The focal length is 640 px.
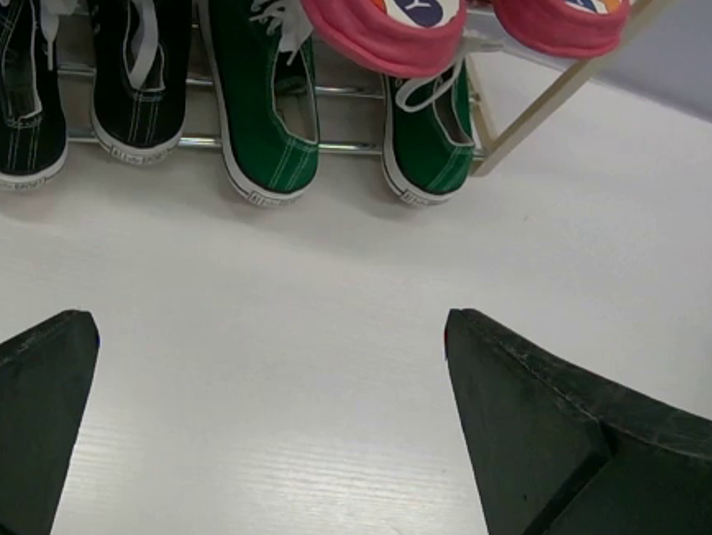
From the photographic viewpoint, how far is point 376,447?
463 mm

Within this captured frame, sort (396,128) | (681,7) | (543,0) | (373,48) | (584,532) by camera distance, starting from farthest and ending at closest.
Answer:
(681,7) → (396,128) → (543,0) → (373,48) → (584,532)

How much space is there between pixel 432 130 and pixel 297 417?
227 millimetres

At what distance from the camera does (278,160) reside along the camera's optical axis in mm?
422

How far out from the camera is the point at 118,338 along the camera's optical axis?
418 mm

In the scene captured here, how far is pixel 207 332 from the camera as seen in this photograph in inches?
17.49

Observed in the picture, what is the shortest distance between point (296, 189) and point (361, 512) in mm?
226

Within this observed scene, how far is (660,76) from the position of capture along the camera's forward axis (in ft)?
2.332

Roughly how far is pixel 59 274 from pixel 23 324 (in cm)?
4.0

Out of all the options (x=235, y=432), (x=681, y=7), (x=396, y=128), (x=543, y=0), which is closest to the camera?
(x=543, y=0)

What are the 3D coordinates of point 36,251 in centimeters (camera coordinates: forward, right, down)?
(41.8, -21.7, -1.1)

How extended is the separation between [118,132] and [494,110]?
1.221 ft

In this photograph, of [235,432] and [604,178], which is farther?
[604,178]

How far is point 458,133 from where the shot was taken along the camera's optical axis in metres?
0.475

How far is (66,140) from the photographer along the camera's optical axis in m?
0.400

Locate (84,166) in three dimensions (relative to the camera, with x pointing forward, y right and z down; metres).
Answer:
(0.453, -0.199, -0.074)

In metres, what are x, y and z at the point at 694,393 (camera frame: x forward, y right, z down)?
(0.598, 0.299, 0.111)

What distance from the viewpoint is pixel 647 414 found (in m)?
0.088

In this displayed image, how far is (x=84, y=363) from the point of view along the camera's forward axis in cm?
14.0

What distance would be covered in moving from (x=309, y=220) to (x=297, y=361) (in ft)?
0.378

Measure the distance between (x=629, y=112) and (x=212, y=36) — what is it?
1.526 ft

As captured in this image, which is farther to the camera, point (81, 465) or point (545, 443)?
point (81, 465)

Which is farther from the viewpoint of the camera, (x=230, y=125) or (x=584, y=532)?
(x=230, y=125)
